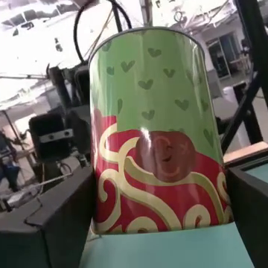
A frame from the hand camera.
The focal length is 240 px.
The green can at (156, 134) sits 2.8 centimeters from the gripper's fingertips.
